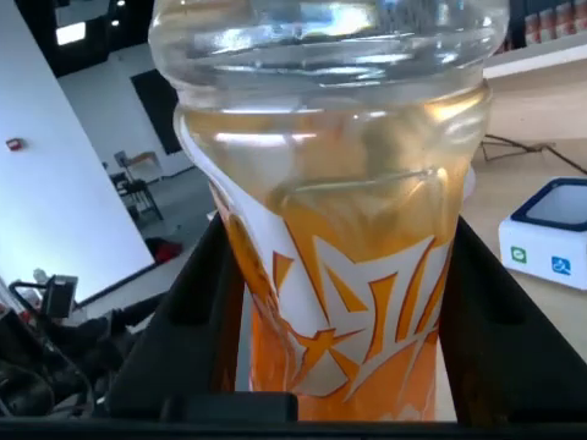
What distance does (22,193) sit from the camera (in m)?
2.514

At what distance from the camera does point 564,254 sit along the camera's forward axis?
1.224 feet

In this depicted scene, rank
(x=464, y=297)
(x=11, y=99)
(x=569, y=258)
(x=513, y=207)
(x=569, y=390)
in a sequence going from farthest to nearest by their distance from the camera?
1. (x=11, y=99)
2. (x=513, y=207)
3. (x=569, y=258)
4. (x=464, y=297)
5. (x=569, y=390)

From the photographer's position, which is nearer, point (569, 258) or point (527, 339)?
point (527, 339)

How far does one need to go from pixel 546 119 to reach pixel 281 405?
865 mm

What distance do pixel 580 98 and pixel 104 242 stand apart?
292.0 centimetres

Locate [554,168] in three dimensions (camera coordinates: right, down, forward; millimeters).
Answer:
(428, -85, 638)

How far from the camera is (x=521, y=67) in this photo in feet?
2.101

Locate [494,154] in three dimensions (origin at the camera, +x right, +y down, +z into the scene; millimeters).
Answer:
(407, -132, 791)

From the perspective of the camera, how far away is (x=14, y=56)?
7.924 ft

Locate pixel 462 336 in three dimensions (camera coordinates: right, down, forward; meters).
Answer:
(0.037, 0.025, 0.086)

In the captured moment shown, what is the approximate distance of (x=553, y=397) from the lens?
0.208ft

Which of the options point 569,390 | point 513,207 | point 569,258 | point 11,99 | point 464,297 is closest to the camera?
point 569,390

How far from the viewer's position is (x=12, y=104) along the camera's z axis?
2438 mm

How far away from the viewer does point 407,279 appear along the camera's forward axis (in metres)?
0.084

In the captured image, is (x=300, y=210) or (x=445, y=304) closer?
(x=300, y=210)

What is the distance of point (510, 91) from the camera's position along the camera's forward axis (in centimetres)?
77.8

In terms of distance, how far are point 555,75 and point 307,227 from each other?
2.661 feet

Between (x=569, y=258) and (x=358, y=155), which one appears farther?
(x=569, y=258)

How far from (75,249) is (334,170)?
309.4 centimetres

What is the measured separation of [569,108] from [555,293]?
0.471 m

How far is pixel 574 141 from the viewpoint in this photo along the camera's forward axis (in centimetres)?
70.4
